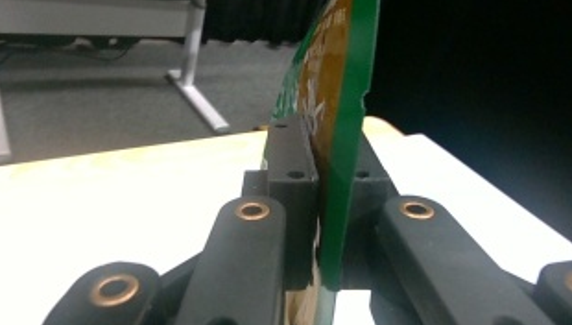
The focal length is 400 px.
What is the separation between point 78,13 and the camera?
4.605ft

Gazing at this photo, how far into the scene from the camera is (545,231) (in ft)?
1.478

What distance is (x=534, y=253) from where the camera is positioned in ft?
1.349

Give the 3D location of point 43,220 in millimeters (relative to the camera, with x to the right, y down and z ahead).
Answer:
(-170, 41, 278)

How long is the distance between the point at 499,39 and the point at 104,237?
3.547 feet

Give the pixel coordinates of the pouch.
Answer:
(333, 126)

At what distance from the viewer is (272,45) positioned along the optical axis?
2.572m

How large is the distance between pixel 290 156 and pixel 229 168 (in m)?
0.304

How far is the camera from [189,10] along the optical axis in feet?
5.243

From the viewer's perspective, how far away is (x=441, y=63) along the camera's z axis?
3.908ft

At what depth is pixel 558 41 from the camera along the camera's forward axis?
908mm

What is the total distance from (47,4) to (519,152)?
150.2cm

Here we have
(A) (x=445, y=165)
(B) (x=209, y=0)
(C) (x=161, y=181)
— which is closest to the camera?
(C) (x=161, y=181)

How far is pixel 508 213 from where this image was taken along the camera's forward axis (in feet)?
1.511

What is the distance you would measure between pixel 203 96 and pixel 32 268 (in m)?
1.564

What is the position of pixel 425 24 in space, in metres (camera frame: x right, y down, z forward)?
(0.435, -0.430, 1.251)

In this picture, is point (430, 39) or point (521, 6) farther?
point (430, 39)

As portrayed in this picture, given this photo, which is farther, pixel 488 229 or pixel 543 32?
pixel 543 32
